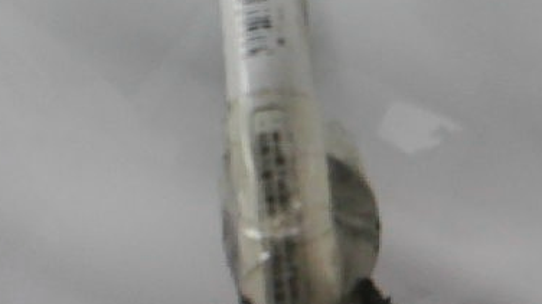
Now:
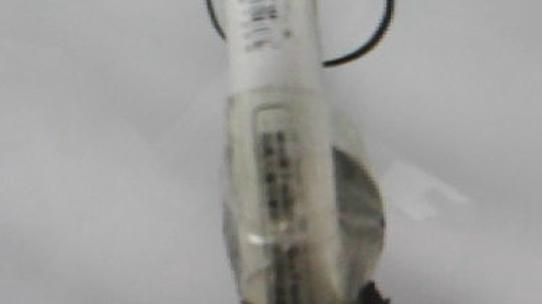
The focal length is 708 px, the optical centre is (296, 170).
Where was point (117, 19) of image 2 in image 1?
out of view
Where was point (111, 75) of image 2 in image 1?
out of view
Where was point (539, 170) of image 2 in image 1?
[482, 19]
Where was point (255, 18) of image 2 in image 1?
moved
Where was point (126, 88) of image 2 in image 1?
out of view
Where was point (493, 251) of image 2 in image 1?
[440, 129]
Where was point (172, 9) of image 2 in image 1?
out of view
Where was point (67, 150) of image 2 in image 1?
out of view
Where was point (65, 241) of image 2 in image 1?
out of view
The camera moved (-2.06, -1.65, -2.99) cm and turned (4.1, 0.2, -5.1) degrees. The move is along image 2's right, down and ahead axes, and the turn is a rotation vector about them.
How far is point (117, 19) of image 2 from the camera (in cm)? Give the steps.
Match in image 1: out of view, so can't triangulate
Estimated depth ~ 21.1 cm
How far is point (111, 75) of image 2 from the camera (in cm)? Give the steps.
Match in image 1: out of view, so can't triangulate
Estimated depth ~ 22.4 cm
